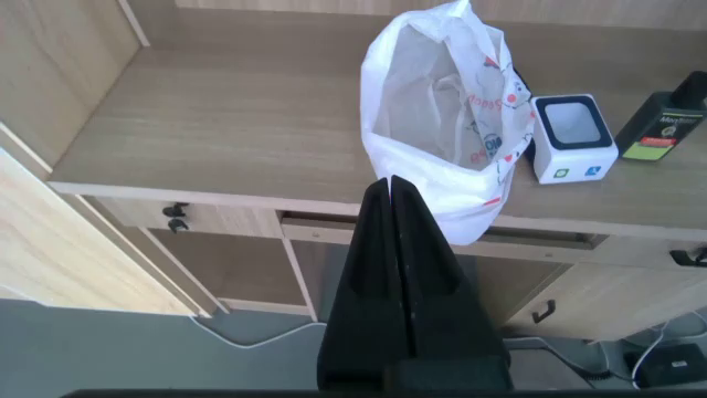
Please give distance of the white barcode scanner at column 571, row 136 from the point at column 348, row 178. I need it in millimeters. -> approximately 306 mm
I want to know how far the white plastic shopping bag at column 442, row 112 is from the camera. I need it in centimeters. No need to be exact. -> approximately 57 cm
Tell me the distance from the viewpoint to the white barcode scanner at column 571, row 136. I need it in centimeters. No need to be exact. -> approximately 49 cm
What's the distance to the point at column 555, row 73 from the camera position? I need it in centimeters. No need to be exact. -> approximately 65 cm
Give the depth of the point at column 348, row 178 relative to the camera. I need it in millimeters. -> approximately 516 mm
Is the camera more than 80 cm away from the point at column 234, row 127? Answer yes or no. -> no
